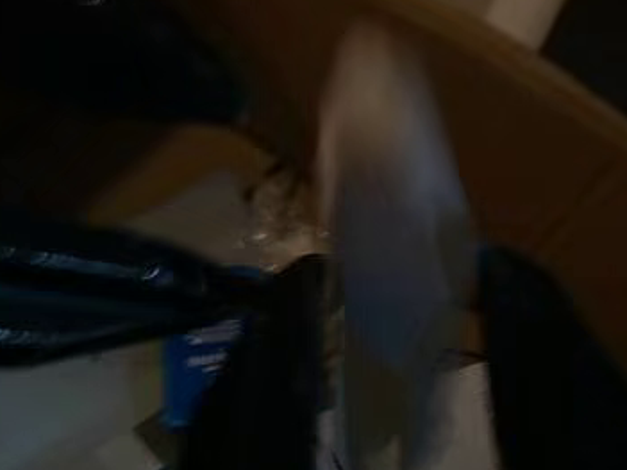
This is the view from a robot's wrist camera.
Operator: What margin of depth does point <49, 310> have over point <267, 322>?
Robot: 23 mm.
Operator: What margin of depth does point <243, 165> have over point <459, 290>?
Robot: 302 mm.
Operator: What margin of depth does point <604, 109> have over point <9, 304>?
Robot: 164 mm.
Operator: I want to know how far point <115, 302> is from the camera.
Robot: 113 mm.
